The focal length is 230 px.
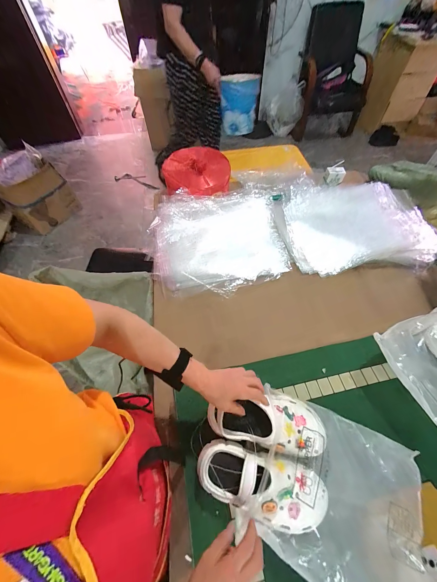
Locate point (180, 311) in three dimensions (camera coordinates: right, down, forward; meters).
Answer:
(-0.126, 0.067, 0.763)

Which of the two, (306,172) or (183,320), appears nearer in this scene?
(183,320)

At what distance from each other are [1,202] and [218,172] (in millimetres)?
2078

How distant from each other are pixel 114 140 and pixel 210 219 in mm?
2037

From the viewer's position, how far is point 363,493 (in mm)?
484

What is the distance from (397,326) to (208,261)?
55.3 centimetres

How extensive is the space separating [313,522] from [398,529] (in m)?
0.172

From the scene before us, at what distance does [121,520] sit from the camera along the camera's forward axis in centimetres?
19.6

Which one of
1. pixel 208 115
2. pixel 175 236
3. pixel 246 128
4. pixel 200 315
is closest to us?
pixel 200 315

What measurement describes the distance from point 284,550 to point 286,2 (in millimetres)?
3032

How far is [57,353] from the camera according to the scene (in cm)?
23.7

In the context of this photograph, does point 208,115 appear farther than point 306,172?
Yes

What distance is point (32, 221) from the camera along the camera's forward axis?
1.894 m

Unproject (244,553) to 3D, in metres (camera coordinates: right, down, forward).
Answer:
(0.037, 0.377, 0.334)

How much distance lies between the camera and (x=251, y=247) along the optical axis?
0.808m

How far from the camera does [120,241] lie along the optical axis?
6.250 ft

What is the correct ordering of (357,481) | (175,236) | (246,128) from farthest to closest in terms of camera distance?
(246,128)
(175,236)
(357,481)

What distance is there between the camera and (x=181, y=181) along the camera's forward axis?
35.82 inches

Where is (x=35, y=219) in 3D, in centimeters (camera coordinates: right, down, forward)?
(-145.5, -57.4, 185.8)

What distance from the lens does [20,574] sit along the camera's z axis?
0.412 ft

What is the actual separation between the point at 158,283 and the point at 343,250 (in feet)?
2.083

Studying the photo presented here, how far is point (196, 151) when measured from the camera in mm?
935

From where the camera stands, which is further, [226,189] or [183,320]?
[226,189]
